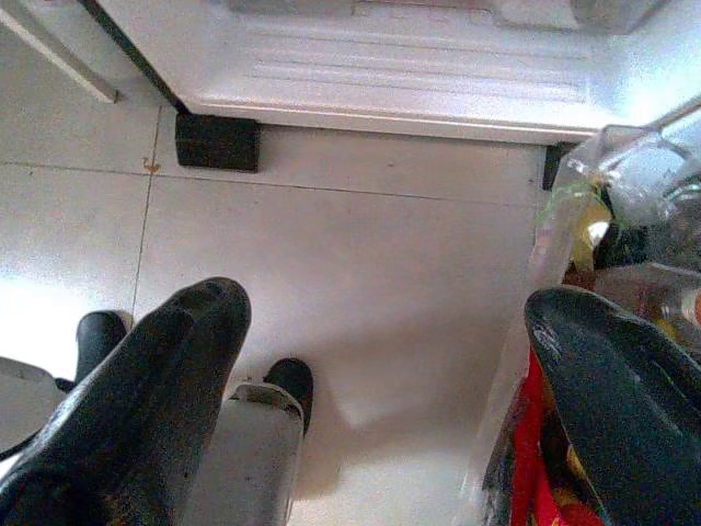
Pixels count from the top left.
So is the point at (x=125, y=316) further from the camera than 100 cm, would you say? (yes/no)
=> no
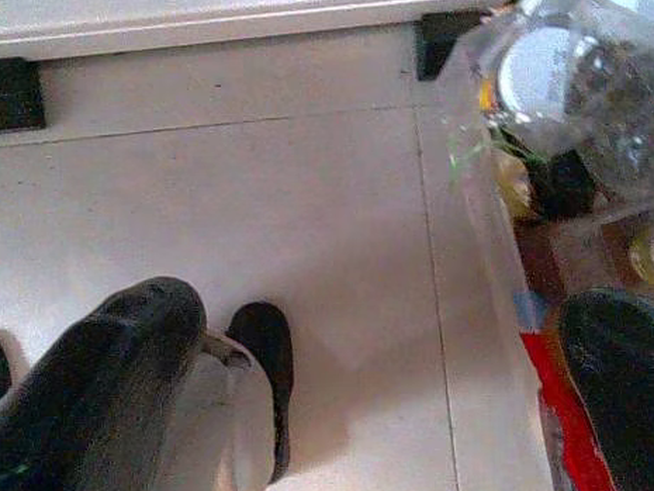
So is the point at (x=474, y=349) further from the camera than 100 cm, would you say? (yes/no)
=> no
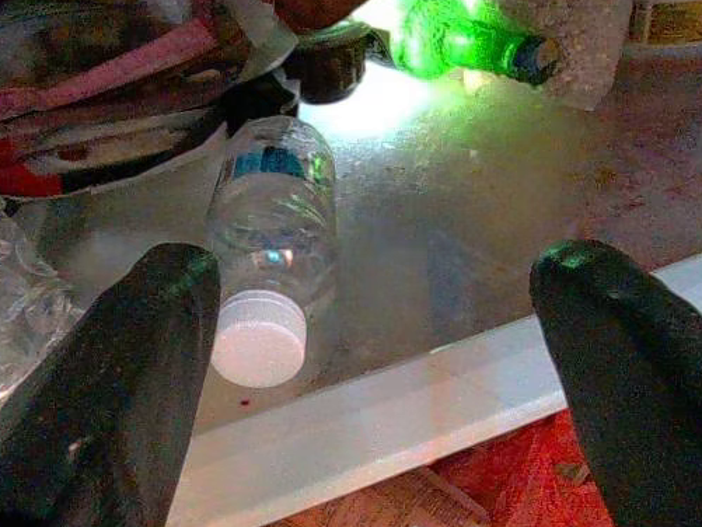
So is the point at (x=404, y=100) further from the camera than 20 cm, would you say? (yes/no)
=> yes
